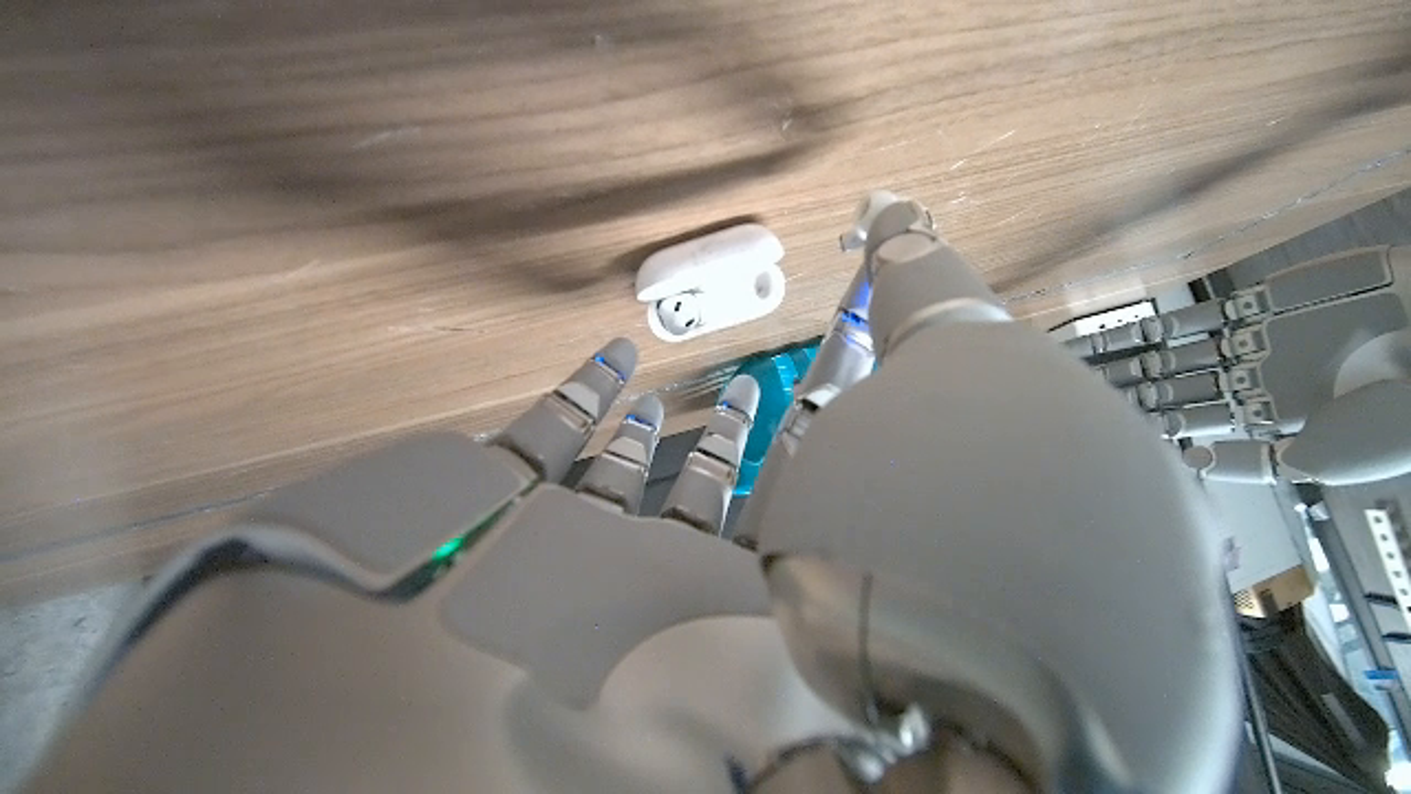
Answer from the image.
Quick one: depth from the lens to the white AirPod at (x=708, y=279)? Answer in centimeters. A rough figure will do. approximately 20cm
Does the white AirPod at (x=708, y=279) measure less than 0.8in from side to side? no
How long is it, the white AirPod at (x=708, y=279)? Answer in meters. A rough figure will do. approximately 0.06m
